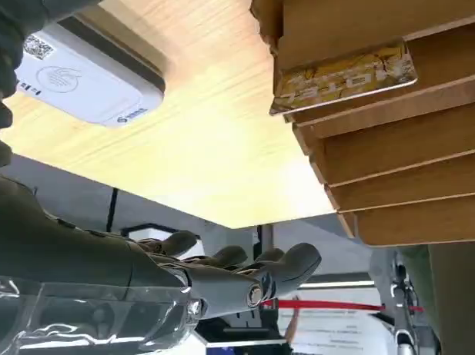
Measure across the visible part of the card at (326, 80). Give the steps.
Real size: about 5.5 cm
Opposite edges: (273, 93), (413, 60)
Apparent size = sqrt((413 - 273)^2 + (93 - 60)^2) = 144 px
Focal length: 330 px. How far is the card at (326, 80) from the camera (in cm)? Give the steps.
Depth = focal length * real size / apparent size = 330 * 5.5 / 144 = 12.6 cm
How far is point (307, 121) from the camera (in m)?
0.175
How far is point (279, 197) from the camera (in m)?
0.561
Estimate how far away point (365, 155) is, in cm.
19.9
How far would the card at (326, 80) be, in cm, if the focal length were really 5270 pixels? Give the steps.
Depth = focal length * real size / apparent size = 5270 * 5.5 / 144 = 201.3 cm
